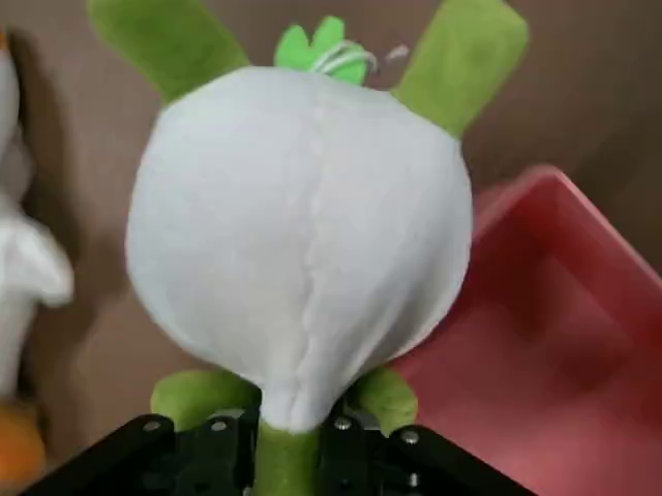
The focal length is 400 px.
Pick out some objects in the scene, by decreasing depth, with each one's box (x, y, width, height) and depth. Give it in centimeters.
1. red plastic bin: [394, 166, 268, 330], 33.9 cm
2. white orange plush toy: [0, 32, 72, 455], 30.1 cm

